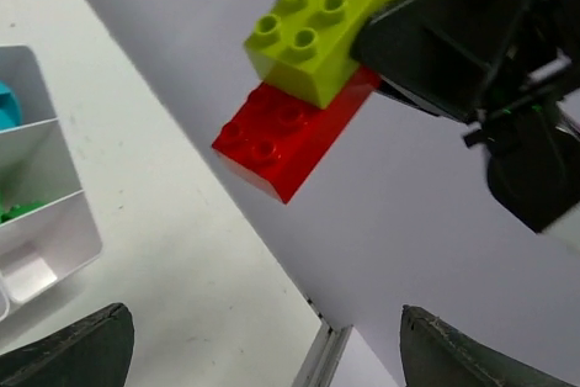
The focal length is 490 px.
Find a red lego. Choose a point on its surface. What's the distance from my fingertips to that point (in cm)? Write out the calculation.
Where the fingertips would meet: at (264, 316), depth ≈ 14.9 cm
Red lego: at (278, 137), depth ≈ 17.2 cm
Forward = object depth - fingertip depth = 17.2 - 14.9 = 2.3 cm
Right of the fingertips ≈ 0.4 cm
Down from the fingertips ≈ -6.1 cm
Total distance = sqrt(forward^2 + right^2 + down^2) = sqrt(2.3^2 + 0.4^2 + (-6.1)^2) = 6.5 cm
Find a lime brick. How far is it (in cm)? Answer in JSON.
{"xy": [297, 44], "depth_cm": 15.8}
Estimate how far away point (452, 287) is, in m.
0.717
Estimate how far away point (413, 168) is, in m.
0.661
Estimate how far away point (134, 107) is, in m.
0.617
